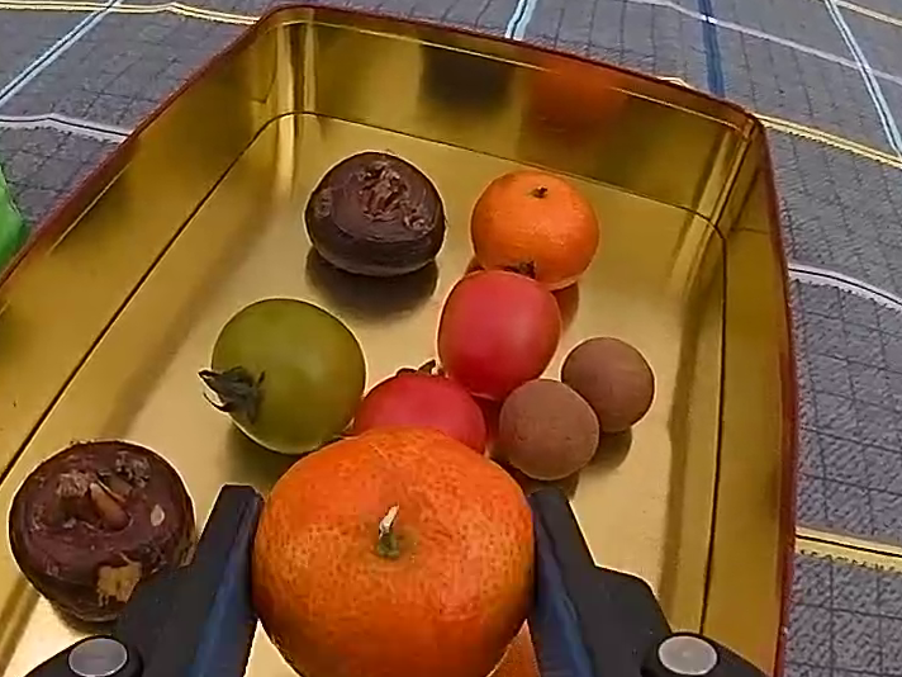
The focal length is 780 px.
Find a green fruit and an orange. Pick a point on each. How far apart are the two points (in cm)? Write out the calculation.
Green fruit: pixel (283, 370), depth: about 17.5 cm
Orange: pixel (395, 543), depth: about 9.4 cm
Offset across the image: about 3.0 cm
Depth offset = 17.5 - 9.4 = 8.1 cm
Total distance = sqrt(offset across the image^2 + depth offset^2) = sqrt(3.0^2 + 8.1^2) = 8.6 cm
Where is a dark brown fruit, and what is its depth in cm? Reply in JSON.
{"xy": [99, 514], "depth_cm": 14.9}
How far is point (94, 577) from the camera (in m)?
0.15
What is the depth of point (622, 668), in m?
0.08
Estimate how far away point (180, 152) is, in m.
0.23
